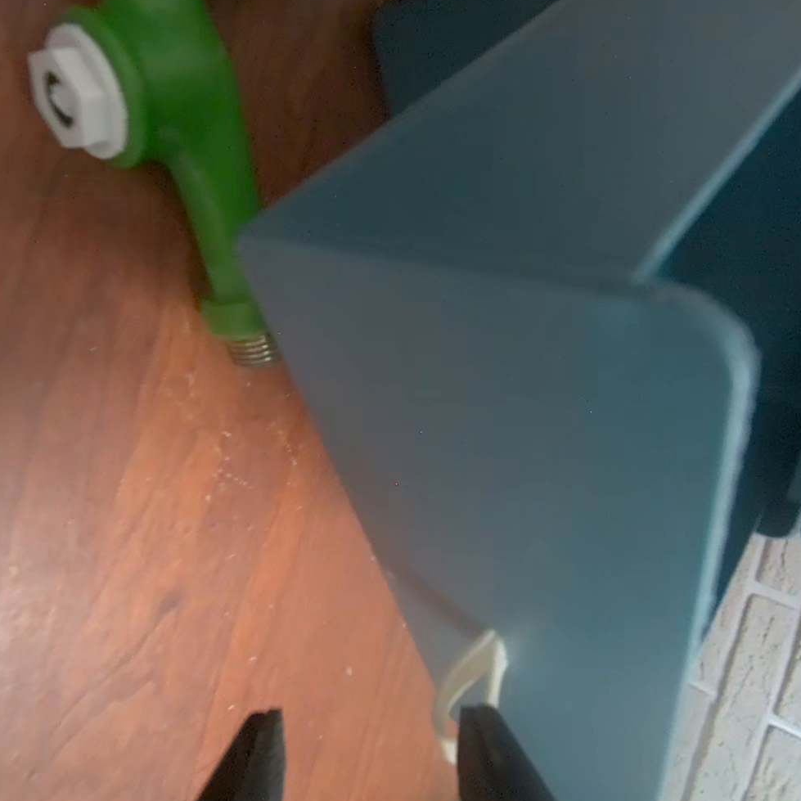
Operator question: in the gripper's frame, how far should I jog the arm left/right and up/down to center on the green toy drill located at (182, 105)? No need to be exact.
You'd move 4 cm to the left and 9 cm up.

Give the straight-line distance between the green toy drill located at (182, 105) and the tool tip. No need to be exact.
Something like 13 cm.

